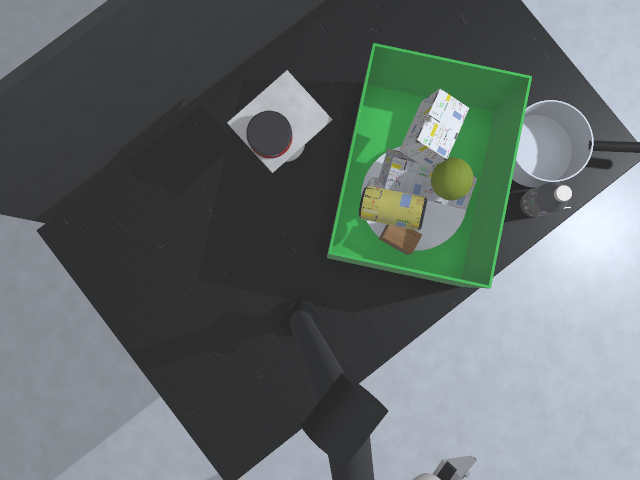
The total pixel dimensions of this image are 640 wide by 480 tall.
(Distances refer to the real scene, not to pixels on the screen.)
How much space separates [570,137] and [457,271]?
1.267 ft

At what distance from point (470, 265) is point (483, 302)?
76.6 cm

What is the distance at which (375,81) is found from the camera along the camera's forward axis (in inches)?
50.67

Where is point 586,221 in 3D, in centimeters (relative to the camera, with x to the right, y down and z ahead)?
(88.4, -6.1, 196.8)

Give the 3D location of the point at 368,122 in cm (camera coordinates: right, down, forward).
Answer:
(10.7, -25.9, 131.1)

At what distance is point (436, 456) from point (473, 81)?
4.135ft

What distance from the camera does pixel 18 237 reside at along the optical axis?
6.430ft

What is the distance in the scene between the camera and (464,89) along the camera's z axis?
122.2cm

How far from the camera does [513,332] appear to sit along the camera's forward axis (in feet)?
6.378

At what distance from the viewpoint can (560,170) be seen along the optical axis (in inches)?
51.35

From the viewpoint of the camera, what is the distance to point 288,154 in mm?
1132

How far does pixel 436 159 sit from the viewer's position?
1.096 metres

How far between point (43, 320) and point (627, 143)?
1758mm

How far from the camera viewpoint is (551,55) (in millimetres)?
1326

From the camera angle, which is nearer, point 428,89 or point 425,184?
point 425,184

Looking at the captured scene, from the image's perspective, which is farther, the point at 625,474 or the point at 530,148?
the point at 625,474

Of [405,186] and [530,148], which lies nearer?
[405,186]

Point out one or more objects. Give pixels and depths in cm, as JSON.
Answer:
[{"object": "block", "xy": [400, 238], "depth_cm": 122.3}]
